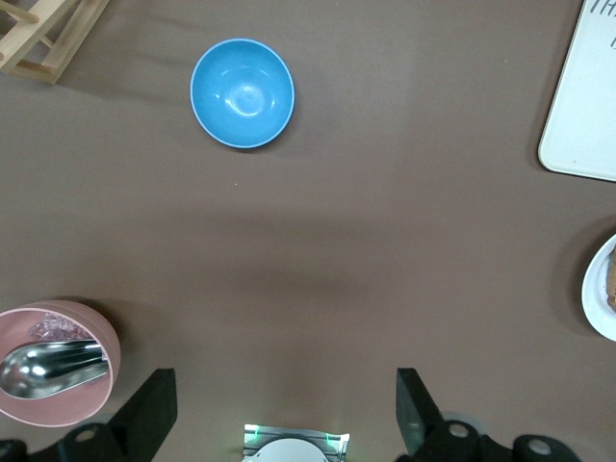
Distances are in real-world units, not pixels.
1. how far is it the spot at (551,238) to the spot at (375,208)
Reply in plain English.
The distance is about 291 millimetres.
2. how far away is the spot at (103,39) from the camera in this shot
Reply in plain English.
504 millimetres from the camera.
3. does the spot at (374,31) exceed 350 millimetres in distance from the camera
yes
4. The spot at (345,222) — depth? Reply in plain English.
The camera is 580 millimetres from the spot at (345,222).
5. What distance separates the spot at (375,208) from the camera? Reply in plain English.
It's 575 millimetres away.
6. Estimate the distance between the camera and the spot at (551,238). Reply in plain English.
About 595 millimetres.
